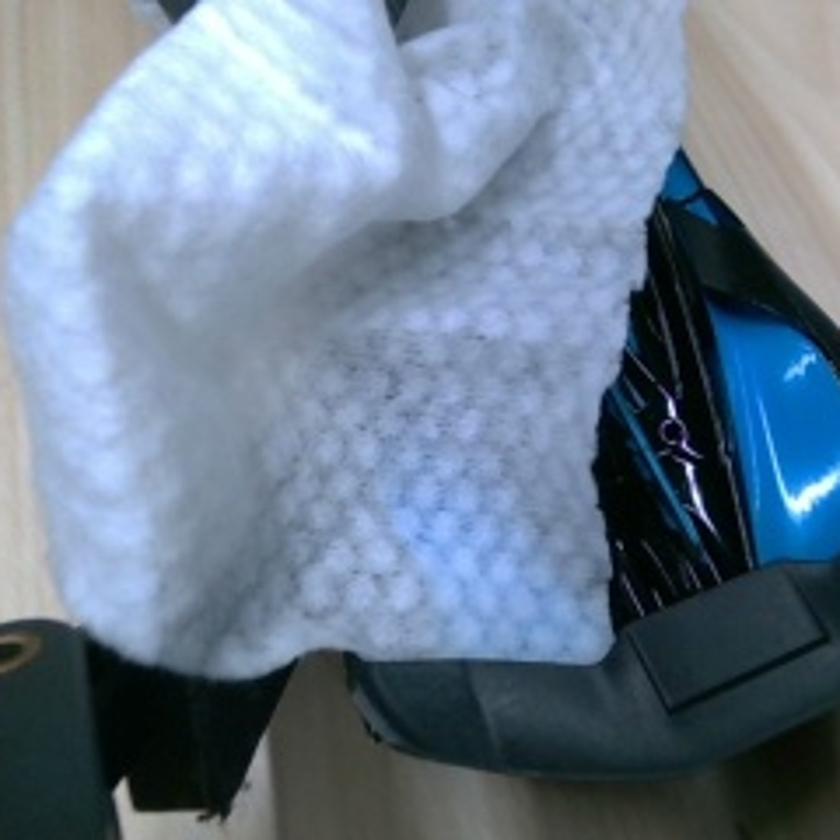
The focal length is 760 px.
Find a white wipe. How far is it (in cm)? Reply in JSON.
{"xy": [327, 246], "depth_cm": 6.2}
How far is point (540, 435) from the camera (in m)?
0.07
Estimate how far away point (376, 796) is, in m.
0.09
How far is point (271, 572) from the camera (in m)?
0.07
